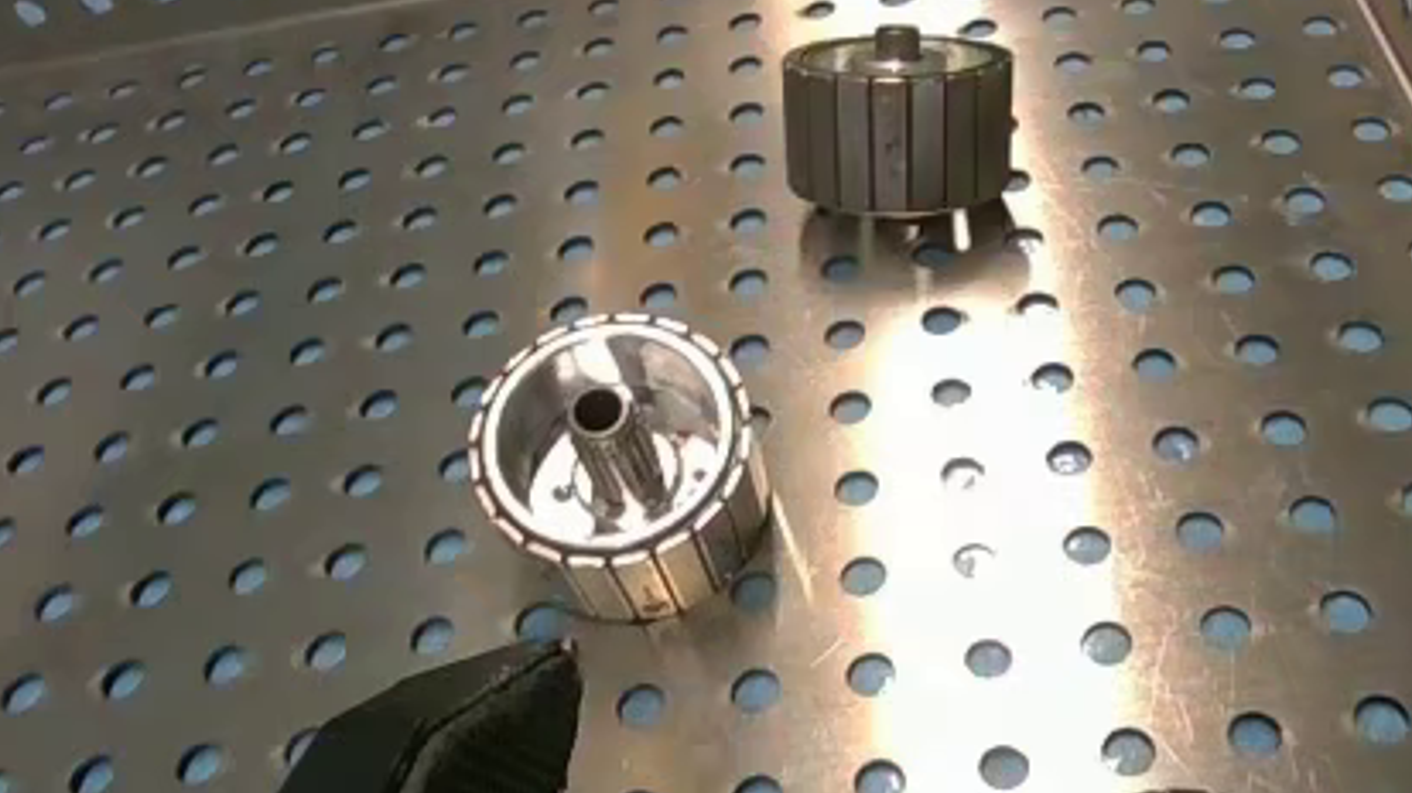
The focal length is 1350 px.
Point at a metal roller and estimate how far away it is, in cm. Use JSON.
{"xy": [897, 114], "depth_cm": 21.1}
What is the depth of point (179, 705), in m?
0.188
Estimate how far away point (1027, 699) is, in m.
0.173
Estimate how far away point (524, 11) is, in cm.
28.2
